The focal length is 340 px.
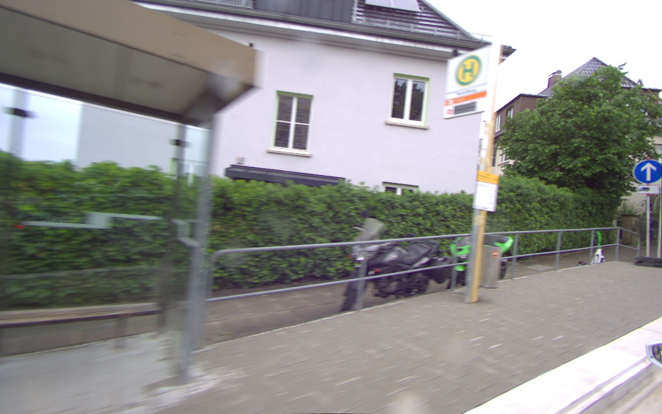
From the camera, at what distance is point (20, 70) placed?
9.30ft

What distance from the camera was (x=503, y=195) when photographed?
9.73 meters

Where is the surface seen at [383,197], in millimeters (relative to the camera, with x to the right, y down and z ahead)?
(1119, -261, 7620)

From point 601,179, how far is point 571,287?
1170 centimetres

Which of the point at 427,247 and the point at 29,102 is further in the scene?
the point at 427,247

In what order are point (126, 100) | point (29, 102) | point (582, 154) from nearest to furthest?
point (29, 102), point (126, 100), point (582, 154)

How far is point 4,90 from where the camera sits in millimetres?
2806

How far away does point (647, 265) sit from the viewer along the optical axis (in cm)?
785

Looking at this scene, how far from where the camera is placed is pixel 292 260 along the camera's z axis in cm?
658

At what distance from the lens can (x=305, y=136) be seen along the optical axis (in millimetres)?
11706

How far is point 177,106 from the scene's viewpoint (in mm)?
3392

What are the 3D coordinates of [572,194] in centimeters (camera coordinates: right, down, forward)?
(955, -58, 1356)

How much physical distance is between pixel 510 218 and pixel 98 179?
33.6 ft

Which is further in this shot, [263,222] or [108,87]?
[263,222]

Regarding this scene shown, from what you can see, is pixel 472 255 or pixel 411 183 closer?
pixel 472 255

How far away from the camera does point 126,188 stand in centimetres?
507

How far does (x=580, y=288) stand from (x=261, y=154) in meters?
7.62

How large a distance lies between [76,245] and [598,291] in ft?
26.0

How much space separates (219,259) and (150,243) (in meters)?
1.08

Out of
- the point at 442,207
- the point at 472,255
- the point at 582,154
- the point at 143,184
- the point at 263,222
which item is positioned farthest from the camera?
the point at 582,154

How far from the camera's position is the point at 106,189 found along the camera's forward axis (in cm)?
500

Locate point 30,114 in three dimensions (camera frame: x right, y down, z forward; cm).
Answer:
(-266, -81, 299)

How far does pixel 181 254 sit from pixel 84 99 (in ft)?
9.88
